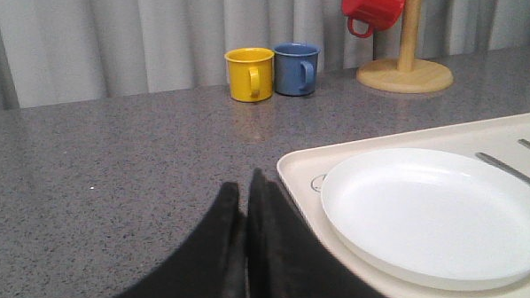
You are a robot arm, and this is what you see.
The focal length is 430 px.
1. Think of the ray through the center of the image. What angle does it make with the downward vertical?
approximately 62°
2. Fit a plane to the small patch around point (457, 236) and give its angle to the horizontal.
approximately 1°
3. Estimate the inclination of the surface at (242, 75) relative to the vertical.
approximately 6°
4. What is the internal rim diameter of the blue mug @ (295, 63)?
approximately 6.9 centimeters
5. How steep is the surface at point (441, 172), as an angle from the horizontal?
approximately 28°
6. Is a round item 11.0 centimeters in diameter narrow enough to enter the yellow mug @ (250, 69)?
no
